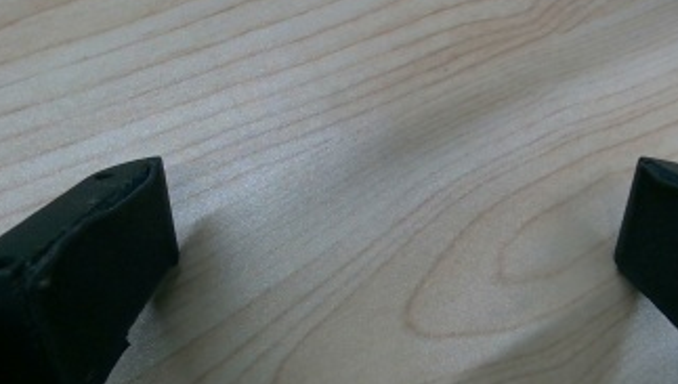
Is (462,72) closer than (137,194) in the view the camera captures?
No

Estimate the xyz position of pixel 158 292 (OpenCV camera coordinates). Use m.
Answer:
(-0.041, 0.023, 0.106)

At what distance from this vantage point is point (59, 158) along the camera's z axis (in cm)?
12.1

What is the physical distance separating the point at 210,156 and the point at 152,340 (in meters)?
0.05

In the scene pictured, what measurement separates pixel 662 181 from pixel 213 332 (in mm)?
96

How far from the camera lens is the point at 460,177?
11.7cm

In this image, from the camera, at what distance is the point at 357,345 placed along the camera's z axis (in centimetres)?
10.3

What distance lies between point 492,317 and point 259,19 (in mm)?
105

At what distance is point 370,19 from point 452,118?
0.132 feet

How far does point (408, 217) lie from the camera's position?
11.4cm

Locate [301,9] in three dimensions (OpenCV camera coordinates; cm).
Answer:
(-1.1, -5.5, 13.8)

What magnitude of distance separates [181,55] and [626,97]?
0.13 meters

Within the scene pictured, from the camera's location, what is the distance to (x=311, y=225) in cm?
11.4

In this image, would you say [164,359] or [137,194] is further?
[164,359]

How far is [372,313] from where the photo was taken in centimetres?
10.6

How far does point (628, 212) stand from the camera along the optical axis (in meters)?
0.09

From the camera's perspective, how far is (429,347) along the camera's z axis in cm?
10.3

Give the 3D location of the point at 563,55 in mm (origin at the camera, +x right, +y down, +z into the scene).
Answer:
(66, -40, 130)

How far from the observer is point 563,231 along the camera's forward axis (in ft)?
0.36

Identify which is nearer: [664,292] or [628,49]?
[664,292]
